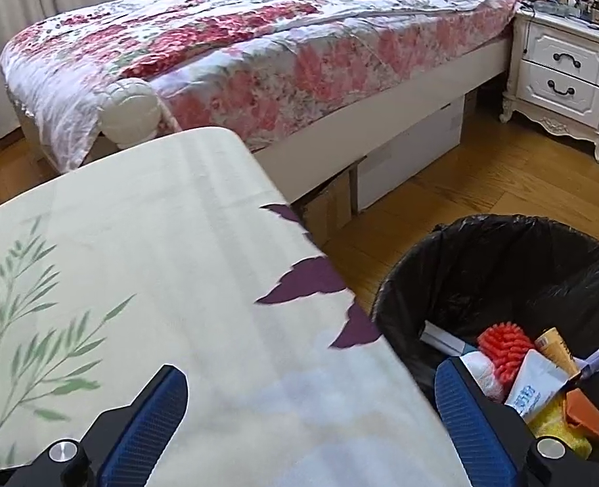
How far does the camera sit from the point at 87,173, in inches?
Looking through the camera, the point at 87,173 is about 12.8 in away.
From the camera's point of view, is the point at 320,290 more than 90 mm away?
Yes
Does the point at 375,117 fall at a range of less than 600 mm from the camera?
No
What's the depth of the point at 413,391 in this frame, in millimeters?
Seen from the camera, the point at 413,391 lies at a depth of 165 mm.
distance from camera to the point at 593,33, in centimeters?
The point at 593,33 has a depth from the camera of 112.1 cm.
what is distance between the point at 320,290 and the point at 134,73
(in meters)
The real-world distance between the point at 320,290 and the point at 134,73 is approximately 0.548 m.
